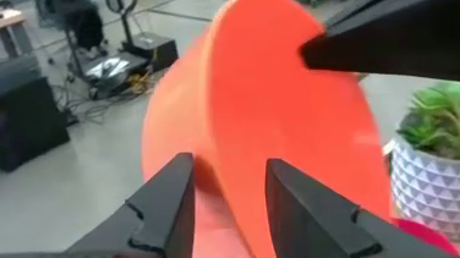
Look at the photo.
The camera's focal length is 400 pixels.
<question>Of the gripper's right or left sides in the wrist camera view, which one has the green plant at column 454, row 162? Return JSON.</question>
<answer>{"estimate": "right"}</answer>
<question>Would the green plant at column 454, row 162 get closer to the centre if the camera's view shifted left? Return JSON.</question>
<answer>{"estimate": "no"}</answer>
